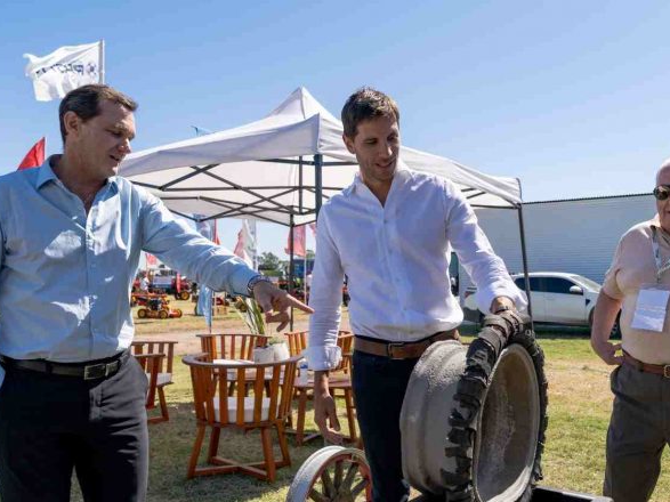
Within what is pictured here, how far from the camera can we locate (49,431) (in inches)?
77.6

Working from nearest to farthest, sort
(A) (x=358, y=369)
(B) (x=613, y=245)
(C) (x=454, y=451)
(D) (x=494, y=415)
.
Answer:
(C) (x=454, y=451) → (D) (x=494, y=415) → (A) (x=358, y=369) → (B) (x=613, y=245)

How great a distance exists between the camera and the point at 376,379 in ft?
7.34

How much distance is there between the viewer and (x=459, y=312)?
7.86 feet

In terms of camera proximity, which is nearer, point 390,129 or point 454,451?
point 454,451

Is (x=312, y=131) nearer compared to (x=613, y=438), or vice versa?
(x=613, y=438)

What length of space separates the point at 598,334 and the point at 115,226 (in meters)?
2.17

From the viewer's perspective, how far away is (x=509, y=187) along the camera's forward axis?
7.82m

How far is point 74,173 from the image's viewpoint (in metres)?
2.14

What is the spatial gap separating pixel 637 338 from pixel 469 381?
4.61 feet

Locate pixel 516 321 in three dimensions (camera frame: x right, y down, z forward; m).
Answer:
(0.48, 0.18, 1.73)

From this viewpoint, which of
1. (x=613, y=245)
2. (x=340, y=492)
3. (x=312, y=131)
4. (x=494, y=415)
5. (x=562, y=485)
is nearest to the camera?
(x=494, y=415)

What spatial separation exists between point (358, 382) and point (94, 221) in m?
1.01

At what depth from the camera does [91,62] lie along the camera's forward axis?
9364mm

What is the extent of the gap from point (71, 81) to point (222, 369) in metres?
6.30

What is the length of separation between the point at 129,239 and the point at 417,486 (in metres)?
1.22

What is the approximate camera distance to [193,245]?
2286 mm

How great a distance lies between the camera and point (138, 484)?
2.14 metres

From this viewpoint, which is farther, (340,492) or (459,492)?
(340,492)

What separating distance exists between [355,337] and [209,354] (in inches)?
179

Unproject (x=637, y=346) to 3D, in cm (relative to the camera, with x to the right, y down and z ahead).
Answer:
(121, 38, 261)

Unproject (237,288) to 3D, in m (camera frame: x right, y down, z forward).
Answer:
(-0.31, 0.12, 2.11)

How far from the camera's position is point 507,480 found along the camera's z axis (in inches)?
78.0
